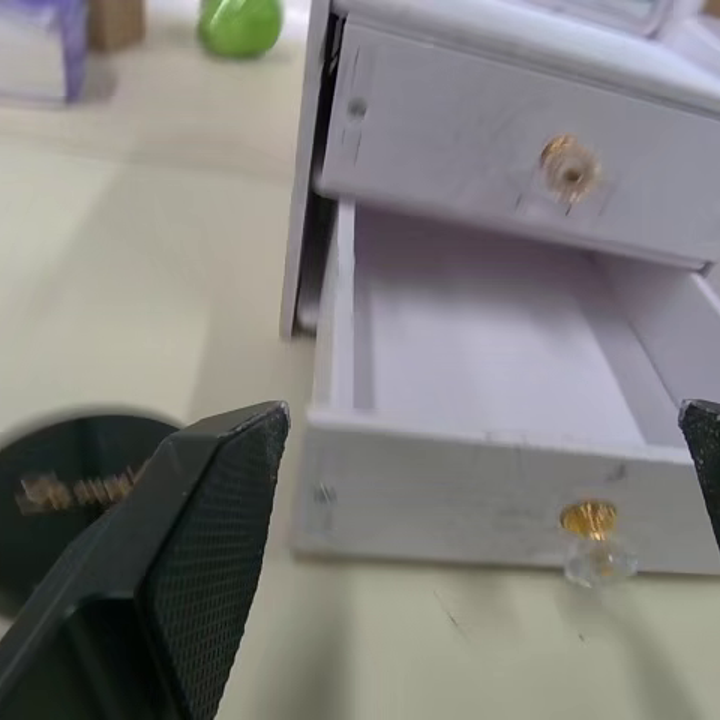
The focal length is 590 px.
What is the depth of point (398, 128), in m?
0.179
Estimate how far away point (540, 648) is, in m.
0.152
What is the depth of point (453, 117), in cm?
17.9
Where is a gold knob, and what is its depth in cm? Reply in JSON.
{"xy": [572, 168], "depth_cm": 19.1}
